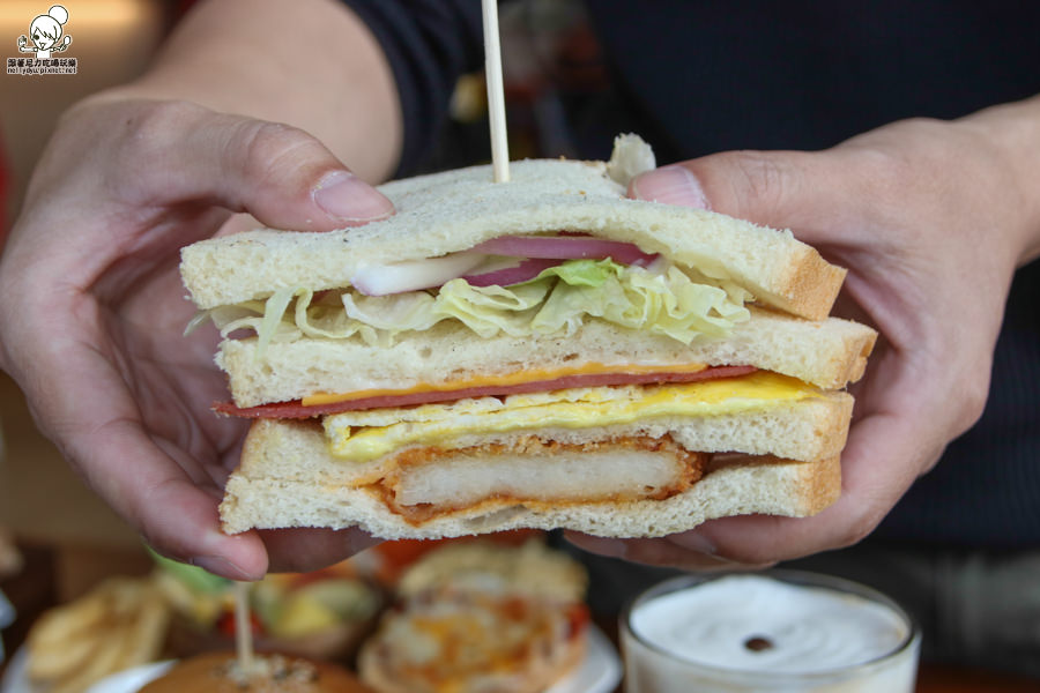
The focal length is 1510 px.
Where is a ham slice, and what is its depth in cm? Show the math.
Location: (462, 394)
Opposite edges: (213, 408), (754, 366)
Size in the image = √((754 - 213)² + (408 - 366)²) = 543 px
Real size ≈ 10.0 cm
Distance = focal length · real size / size in the image = 1510 · 10.0 / 543 = 27.8 cm
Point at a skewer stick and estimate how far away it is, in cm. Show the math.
Location: (243, 627)
Opposite edges: (240, 582), (245, 675)
Size in the image = √((245 - 240)² + (675 - 582)²) = 93 px
Real size ≈ 2.2 cm
Distance = focal length · real size / size in the image = 1510 · 2.2 / 93 = 35.7 cm
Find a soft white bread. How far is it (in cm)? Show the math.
Location: (499, 215)
Opposite edges: (185, 252), (841, 270)
Size in the image = √((841 - 185)² + (270 - 252)²) = 656 px
Real size ≈ 12.0 cm
Distance = focal length · real size / size in the image = 1510 · 12.0 / 656 = 27.6 cm
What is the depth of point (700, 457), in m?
0.29
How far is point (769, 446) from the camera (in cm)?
28.0
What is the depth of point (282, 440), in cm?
28.4
